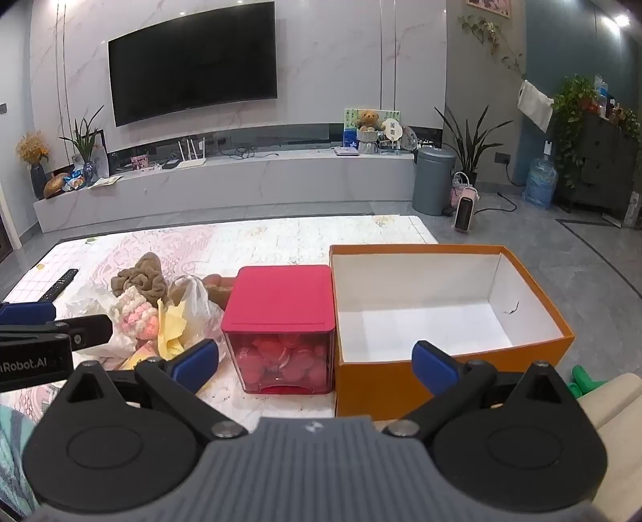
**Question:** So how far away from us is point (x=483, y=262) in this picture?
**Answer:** ~43 centimeters

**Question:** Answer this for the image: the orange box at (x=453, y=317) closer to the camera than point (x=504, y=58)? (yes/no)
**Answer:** Yes

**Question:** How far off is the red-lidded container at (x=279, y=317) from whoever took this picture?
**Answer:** ~30 centimeters

